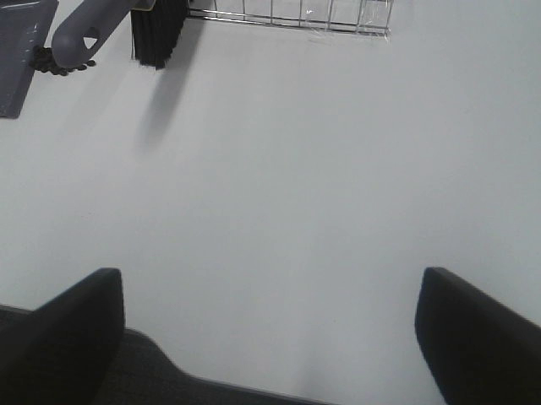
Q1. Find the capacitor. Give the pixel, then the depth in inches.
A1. not in view

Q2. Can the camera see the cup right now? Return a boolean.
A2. false

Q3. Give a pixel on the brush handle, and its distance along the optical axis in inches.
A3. x=89, y=29, 13.5 inches

